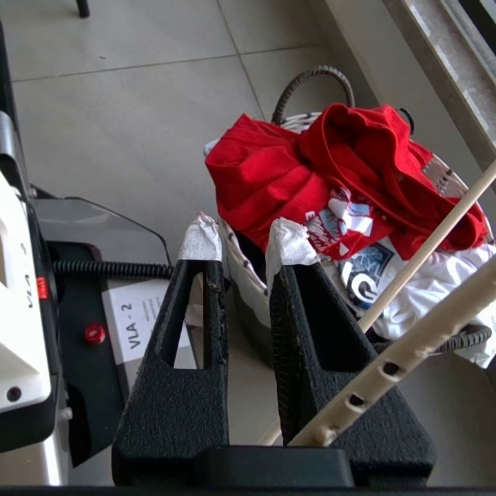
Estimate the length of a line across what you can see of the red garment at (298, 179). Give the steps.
True span ≈ 27.3 cm
Endpoints: (212, 178), (431, 183)
Apparent span = √((431 − 212)² + (183 − 178)²) = 219 px
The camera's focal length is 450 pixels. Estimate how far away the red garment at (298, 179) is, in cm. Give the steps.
Distance = focal length × true span ÷ apparent span = 450 × 27.3 ÷ 219 = 56.1 cm
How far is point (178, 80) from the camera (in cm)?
112.5
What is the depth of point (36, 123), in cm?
103.7
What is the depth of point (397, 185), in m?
0.559
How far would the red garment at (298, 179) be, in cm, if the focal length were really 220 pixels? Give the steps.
Distance = focal length × true span ÷ apparent span = 220 × 27.3 ÷ 219 = 27.4 cm
